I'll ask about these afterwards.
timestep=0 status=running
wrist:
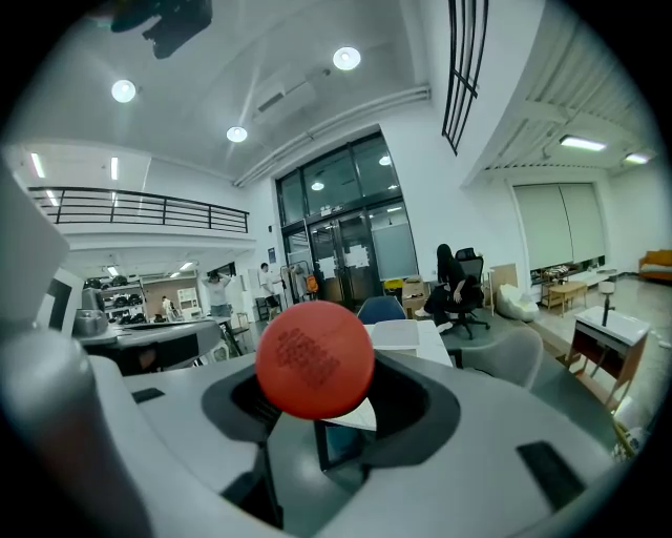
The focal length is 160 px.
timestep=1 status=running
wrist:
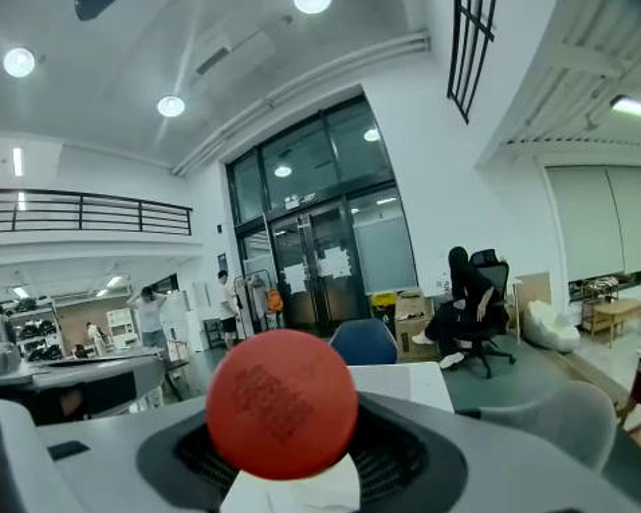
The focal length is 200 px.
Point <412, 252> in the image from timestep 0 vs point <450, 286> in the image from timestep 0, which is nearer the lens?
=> point <450, 286> in the image from timestep 0
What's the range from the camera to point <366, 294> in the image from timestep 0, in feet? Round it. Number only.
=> 12
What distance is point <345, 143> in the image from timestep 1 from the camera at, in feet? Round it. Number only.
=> 12
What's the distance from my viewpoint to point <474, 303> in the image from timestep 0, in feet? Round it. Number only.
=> 5
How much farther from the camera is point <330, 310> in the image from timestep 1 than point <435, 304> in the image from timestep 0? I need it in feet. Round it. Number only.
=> 5
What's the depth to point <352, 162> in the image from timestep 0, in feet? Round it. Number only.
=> 12
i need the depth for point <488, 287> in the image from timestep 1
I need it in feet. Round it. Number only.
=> 5
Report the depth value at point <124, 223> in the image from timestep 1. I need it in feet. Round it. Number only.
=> 10
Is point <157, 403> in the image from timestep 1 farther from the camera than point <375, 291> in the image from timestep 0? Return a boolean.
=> false
